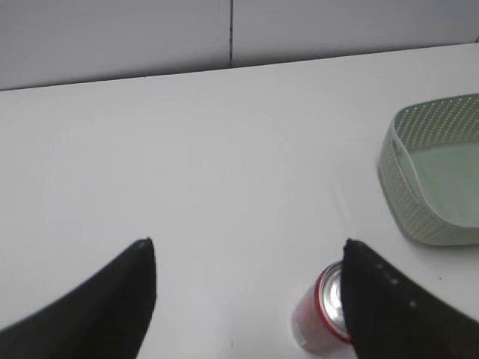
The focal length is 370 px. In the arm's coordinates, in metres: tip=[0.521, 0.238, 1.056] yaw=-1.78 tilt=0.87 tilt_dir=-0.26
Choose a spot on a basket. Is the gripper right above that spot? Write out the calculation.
Basket: at (432, 134)
Spot straight below the gripper: (224, 335)
Gap right in the picture ≈ 0.255 m
Gap up in the picture ≈ 0.235 m
Picture right, in the arm's axes = (cos(yaw), sin(yaw)) = (cos(-1.78), sin(-1.78)) = (-0.208, -0.978)
Picture up, in the arm's axes = (-sin(yaw), cos(yaw)) = (0.978, -0.208)
Move = gap right × picture right + gap up × picture up = 0.255 × (-0.208, -0.978) + 0.235 × (0.978, -0.208) = (0.177, -0.298) m
New position = tip + move = (0.521, 0.238) + (0.177, -0.298) = (0.698, -0.060) m
Distance to move = √(0.177² + (-0.298)²) = 0.347 m
Lined up (within 0.02 m)? 0.347 ≥ 0.02, so no
